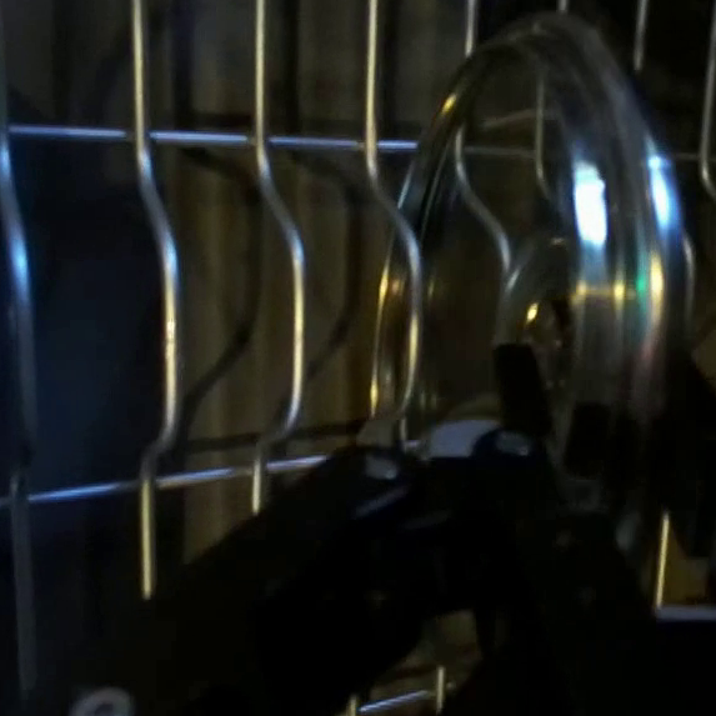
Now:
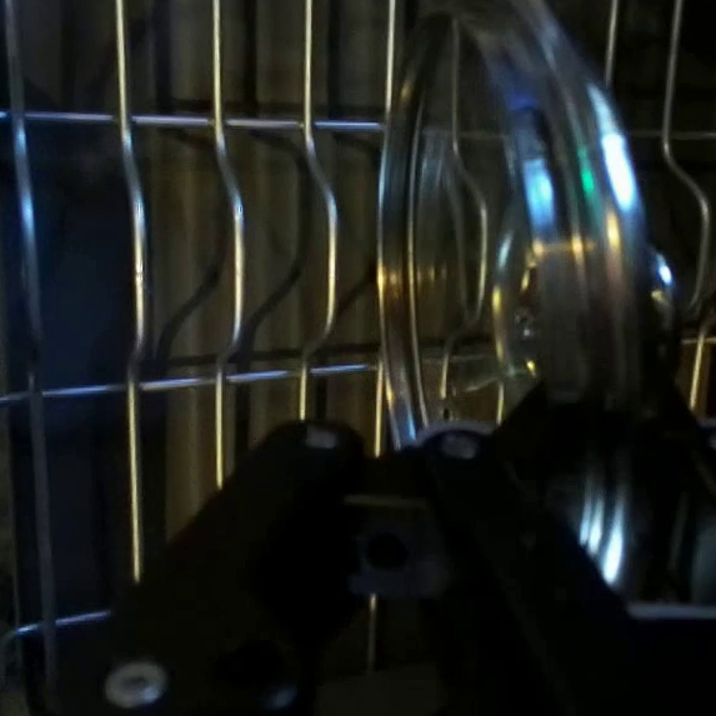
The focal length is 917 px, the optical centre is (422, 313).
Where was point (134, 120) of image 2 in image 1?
[152, 136]
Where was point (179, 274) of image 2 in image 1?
[200, 335]
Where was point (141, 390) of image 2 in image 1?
[157, 487]
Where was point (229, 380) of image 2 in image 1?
[267, 469]
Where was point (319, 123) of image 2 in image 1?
[379, 142]
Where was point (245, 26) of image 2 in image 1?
[287, 21]
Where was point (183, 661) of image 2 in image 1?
on the gripper
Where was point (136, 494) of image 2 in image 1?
hidden
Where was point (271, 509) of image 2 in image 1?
on the gripper
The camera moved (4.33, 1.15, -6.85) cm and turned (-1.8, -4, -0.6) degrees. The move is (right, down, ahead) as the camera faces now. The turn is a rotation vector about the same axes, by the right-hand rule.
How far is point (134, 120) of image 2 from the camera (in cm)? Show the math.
Same point in image 1: (152, 136)
Lens distortion: small
With the camera's turn undone = (152, 136) rotated by (1.8, 4, 0.6) degrees = (221, 107)
Parallax in x = 221 - 134 = 87 px
Pixels from centre = 221 - 422 = -201 px
Depth = (focal length * move right - pixels from centre * move ahead) / parallax = (917 * 4.33 - (-201) * (-6.85)) / 87 = (3970.61 - 1376.85) / 87 = 2593.76 / 87 = 29.8 cm
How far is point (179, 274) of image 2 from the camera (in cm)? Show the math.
Same point in image 1: (200, 335)
Lens distortion: small
With the camera's turn undone = (200, 335) rotated by (1.8, 4, 0.6) degrees = (267, 304)
Parallax in x = 267 - 179 = 88 px
Pixels from centre = 267 - 422 = -155 px
Depth = (focal length * move right - pixels from centre * move ahead) / parallax = (917 * 4.33 - (-155) * (-6.85)) / 88 = (3970.61 - 1061.75) / 88 = 2908.86 / 88 = 33.1 cm
